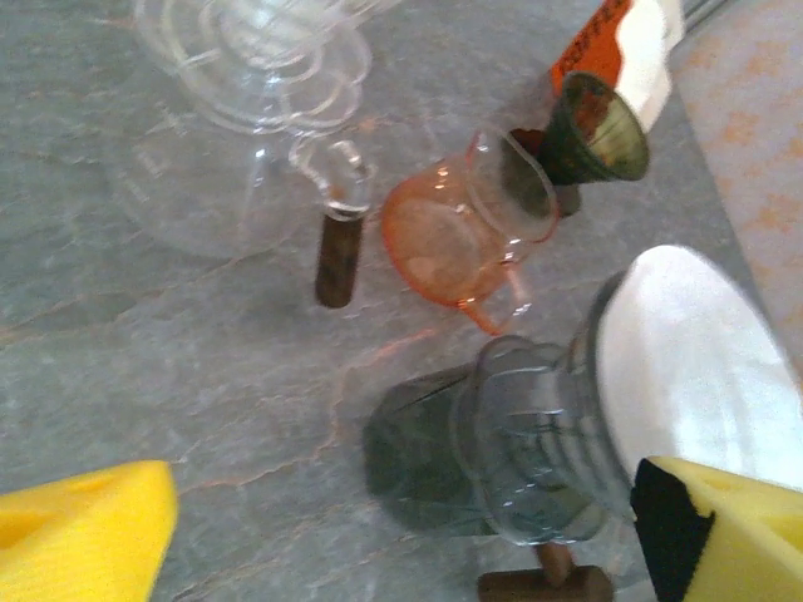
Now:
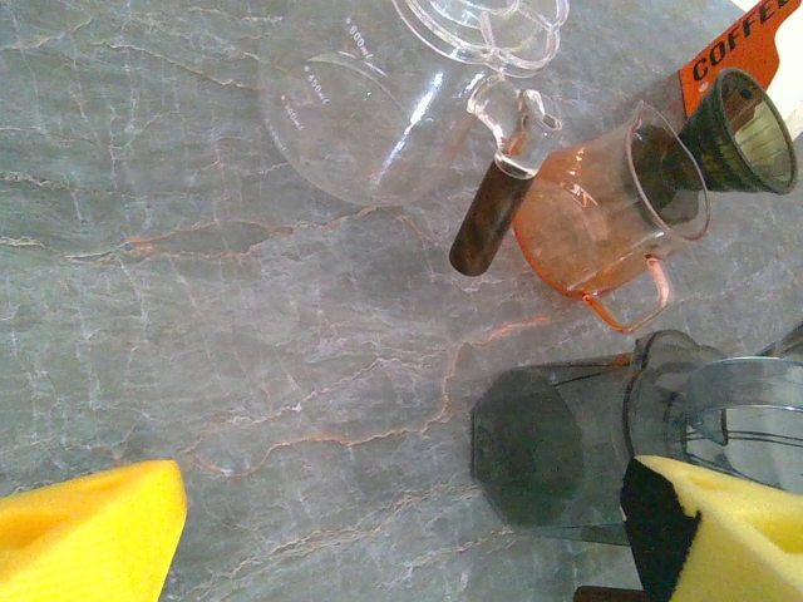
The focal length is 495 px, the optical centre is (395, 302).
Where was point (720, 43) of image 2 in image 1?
[578, 43]
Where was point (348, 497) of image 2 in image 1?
[243, 534]
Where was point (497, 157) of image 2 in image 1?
[326, 203]
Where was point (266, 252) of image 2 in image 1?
[135, 318]
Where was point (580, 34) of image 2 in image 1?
[444, 51]
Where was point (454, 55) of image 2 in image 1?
[257, 129]
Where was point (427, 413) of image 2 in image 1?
[317, 440]
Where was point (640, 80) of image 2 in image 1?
[511, 85]
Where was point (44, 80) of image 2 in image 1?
out of view
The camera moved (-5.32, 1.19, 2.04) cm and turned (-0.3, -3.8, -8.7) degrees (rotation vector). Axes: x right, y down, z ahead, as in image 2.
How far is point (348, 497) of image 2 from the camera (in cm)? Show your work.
Same point in image 1: (243, 534)
Lens distortion: small
With the camera's turn undone = (243, 534) rotated by (0.3, 3.8, 8.7) degrees = (246, 504)
Shift in x = 246 - 348 = -102 px
Pixels from centre = 246 - 395 = -149 px
Depth = (focal length * move right - pixels from centre * move ahead) / shift = (495 * (-5.32) - (-149) * 2.04) / (-102) = (-2633.4 - (-303.96)) / (-102) = -2329.44 / (-102) = 22.8 cm
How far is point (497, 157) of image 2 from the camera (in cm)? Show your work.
Same point in image 1: (326, 203)
Lens distortion: small
With the camera's turn undone = (326, 203) rotated by (0.3, 3.8, 8.7) degrees = (375, 194)
Shift in x = 375 - 497 = -122 px
Pixels from centre = 375 - 395 = -20 px
Depth = (focal length * move right - pixels from centre * move ahead) / shift = (495 * (-5.32) - (-20) * 2.04) / (-122) = (-2633.4 - (-40.8)) / (-122) = -2592.6 / (-122) = 21.3 cm
